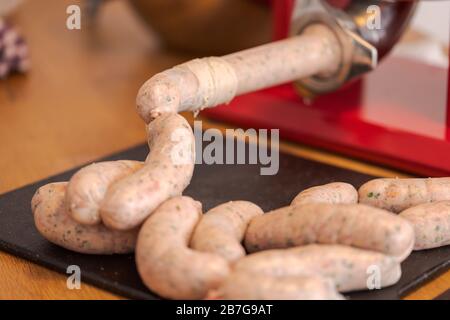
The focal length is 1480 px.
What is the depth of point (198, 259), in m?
0.95
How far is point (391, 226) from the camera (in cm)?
98.0
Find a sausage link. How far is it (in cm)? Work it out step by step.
Pixel: (331, 229)
Opposite edges: (249, 227), (413, 231)
Size in pixels = √((413 − 249)² + (231 − 227)²) = 164 px
Actual size ≈ 11.0 cm
Depth = focal length × actual size / size in pixels = 1480 × 11.0 / 164 = 99.3 cm
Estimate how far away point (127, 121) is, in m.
1.47
